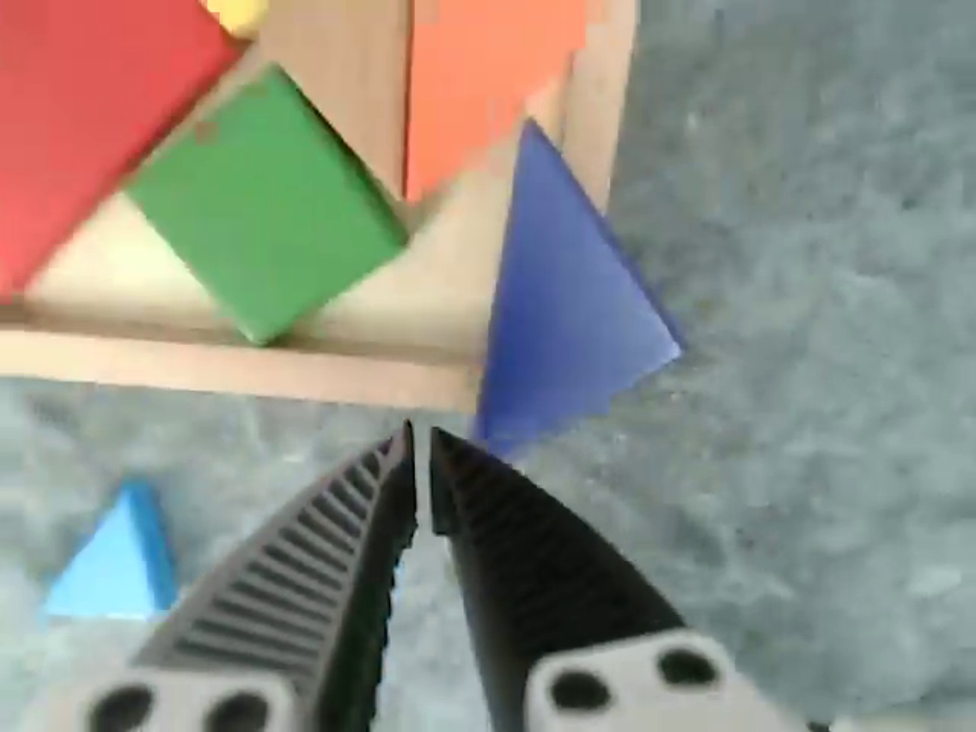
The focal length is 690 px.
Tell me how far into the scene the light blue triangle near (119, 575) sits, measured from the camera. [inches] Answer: 5.9
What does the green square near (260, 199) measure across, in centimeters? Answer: 3.3
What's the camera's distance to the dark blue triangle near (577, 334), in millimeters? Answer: 113
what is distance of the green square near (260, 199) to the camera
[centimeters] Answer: 11.3
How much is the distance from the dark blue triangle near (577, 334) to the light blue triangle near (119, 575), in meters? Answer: 0.111
